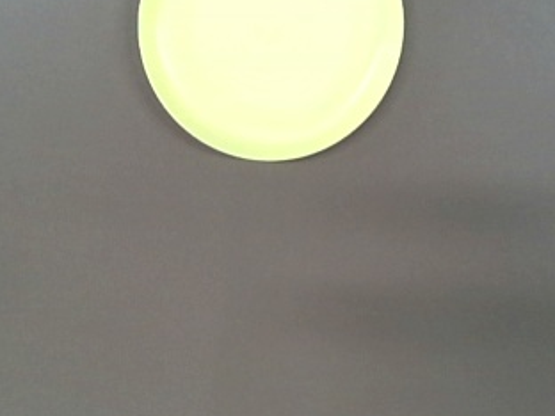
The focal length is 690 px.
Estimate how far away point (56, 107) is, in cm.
51.1
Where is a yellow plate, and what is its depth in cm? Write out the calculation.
Location: (271, 25)
Endpoints: (137, 24), (402, 24)
Size in pixels = 402 - 137 = 265 px
Real size ≈ 18.7 cm
Distance from the camera = focal length * real size / size in pixels = 690 * 18.7 / 265 = 48.7 cm
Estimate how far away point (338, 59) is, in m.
0.497
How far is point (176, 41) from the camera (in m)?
0.495
